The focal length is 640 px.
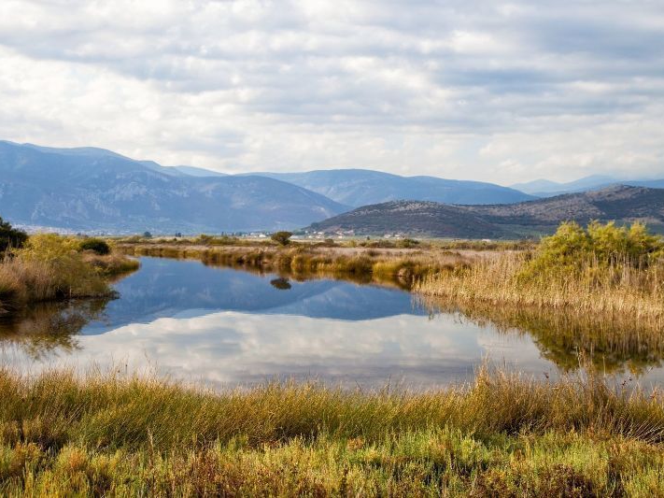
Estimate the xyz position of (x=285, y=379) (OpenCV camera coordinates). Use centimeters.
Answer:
(-93, 260, 1269)

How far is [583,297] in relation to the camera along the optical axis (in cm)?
2126

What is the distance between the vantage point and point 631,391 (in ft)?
35.0

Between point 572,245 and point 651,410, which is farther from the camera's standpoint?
point 572,245

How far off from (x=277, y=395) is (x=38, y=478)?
384 centimetres

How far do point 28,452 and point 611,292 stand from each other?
1882 centimetres

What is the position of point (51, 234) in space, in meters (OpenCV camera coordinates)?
(-12.91, -0.69, 29.53)

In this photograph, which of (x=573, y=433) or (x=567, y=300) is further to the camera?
(x=567, y=300)

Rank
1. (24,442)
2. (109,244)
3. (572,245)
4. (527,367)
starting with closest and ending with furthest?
(24,442) → (527,367) → (572,245) → (109,244)

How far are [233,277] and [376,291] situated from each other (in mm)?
12048

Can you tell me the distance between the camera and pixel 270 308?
1020 inches

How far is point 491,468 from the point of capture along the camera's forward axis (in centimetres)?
604

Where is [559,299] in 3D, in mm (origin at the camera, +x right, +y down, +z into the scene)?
(7846, 1738, 21922)

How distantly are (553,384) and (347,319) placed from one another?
12.8 m

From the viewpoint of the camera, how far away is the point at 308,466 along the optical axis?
5.85 meters

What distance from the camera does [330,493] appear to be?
5164 millimetres

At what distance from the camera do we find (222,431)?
7.63m

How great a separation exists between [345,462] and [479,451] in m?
1.48

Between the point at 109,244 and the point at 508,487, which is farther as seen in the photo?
the point at 109,244

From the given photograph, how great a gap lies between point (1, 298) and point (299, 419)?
17.9m

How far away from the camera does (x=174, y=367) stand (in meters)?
14.3

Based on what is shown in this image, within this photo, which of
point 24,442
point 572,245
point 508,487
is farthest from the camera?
point 572,245

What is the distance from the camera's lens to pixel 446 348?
16.6 meters
